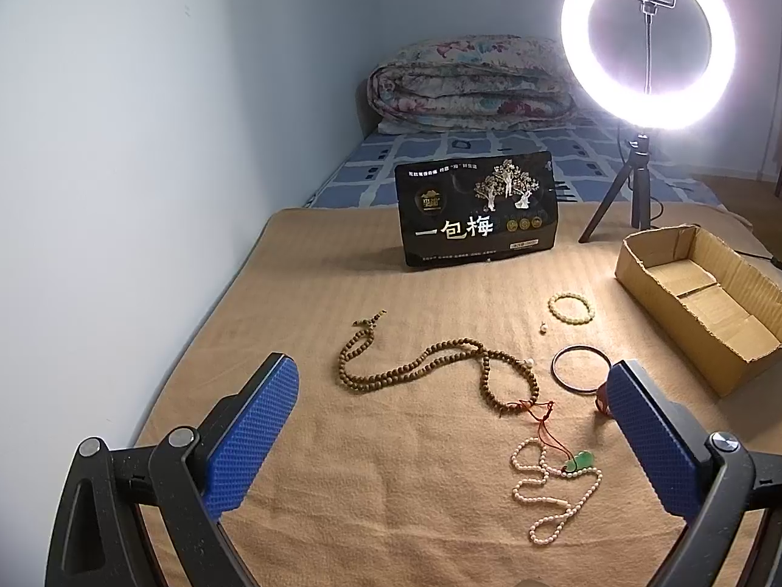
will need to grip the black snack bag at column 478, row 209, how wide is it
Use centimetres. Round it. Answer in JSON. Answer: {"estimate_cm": 15}
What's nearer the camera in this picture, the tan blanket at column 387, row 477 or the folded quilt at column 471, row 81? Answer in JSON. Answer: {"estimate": "tan blanket"}
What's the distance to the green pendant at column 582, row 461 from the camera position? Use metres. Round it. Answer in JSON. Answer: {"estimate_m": 0.29}
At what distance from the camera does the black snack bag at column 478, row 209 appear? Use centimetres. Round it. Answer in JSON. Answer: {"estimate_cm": 54}
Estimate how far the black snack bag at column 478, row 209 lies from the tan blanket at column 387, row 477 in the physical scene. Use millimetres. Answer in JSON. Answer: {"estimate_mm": 376}
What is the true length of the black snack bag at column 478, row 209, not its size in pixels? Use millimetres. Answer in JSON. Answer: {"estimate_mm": 238}
